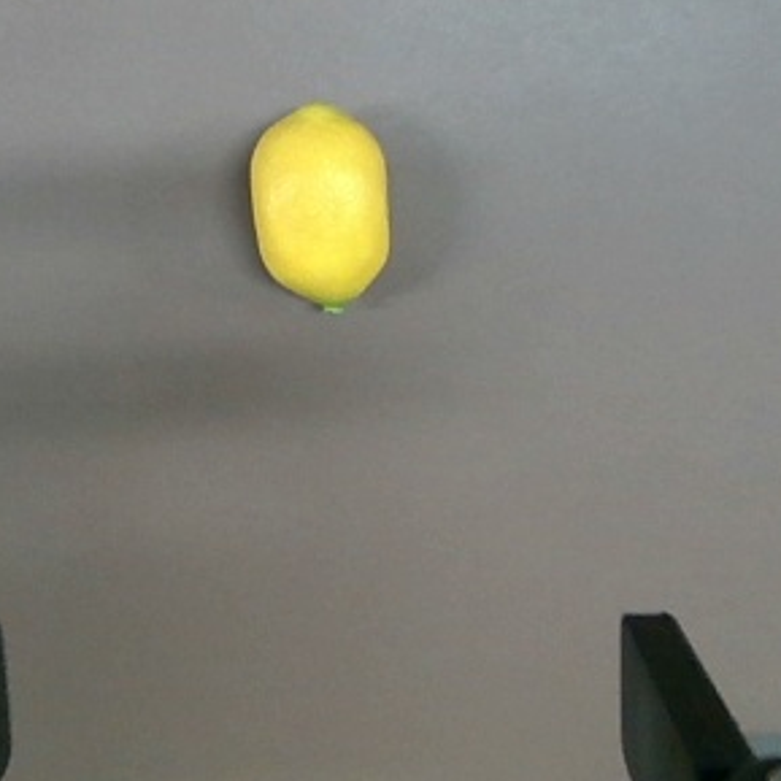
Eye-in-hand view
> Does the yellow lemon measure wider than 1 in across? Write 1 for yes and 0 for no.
1
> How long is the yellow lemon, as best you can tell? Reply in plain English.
About 3.4 in.
